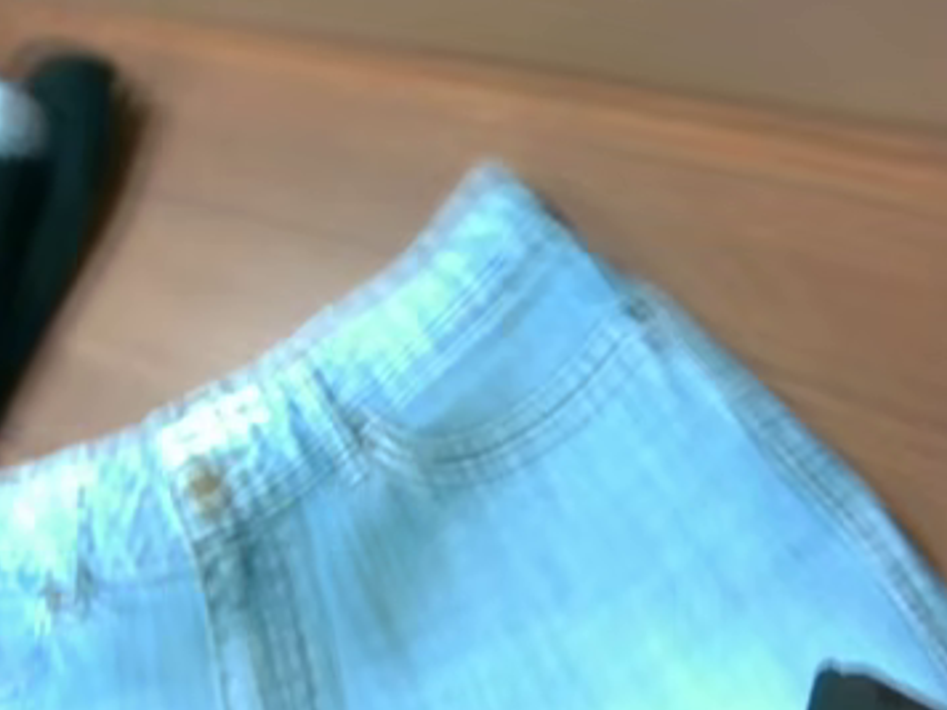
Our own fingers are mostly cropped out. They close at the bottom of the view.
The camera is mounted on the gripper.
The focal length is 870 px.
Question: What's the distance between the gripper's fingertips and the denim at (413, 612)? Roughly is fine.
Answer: roughly 22 centimetres

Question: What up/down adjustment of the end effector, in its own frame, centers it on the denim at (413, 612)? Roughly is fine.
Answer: 13 centimetres down

